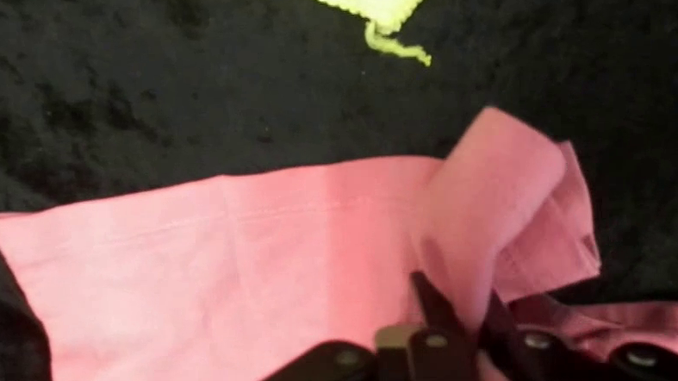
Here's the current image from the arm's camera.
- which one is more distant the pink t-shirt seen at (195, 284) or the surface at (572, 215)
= pink t-shirt seen at (195, 284)
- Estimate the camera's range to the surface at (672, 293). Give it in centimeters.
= 20.4
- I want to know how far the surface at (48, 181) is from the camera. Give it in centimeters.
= 21.8
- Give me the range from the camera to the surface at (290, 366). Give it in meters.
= 0.117
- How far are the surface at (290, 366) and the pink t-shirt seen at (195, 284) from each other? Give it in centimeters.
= 11.3
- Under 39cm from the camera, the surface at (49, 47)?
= Yes.
